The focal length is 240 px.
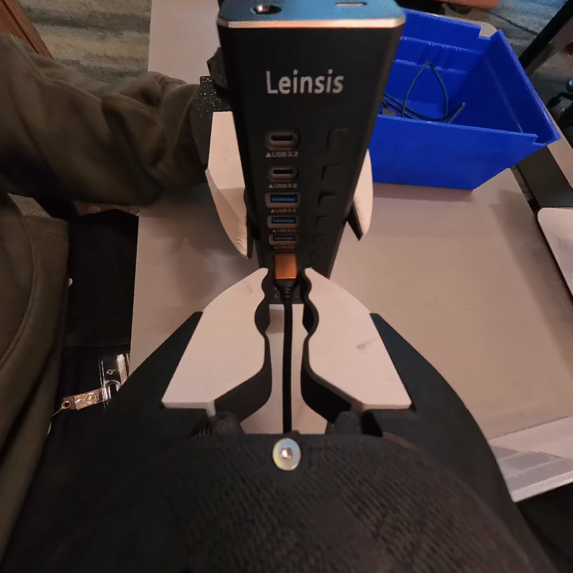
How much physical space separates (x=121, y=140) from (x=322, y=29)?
0.225 metres

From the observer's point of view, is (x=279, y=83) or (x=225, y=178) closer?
(x=279, y=83)

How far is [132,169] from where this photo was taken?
0.764 feet

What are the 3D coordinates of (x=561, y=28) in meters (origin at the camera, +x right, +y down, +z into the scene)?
(1.757, -1.649, 1.535)

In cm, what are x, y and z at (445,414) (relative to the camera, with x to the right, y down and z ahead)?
(4.1, 3.3, 6.1)

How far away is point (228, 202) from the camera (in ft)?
0.425

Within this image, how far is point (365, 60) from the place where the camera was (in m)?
0.069

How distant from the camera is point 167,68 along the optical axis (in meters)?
0.357

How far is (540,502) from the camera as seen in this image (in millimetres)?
205

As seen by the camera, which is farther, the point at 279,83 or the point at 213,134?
the point at 213,134

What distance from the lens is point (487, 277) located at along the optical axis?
0.331 meters

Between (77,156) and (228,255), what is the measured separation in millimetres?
160

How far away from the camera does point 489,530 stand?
41 mm

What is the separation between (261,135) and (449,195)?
1.292ft

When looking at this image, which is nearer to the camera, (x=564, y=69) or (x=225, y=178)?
(x=225, y=178)

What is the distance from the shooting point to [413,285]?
307 millimetres

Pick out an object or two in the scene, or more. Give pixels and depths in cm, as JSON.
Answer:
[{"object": "grey tabletop", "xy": [434, 279], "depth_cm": 31.6}]

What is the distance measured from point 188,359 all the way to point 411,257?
321 mm
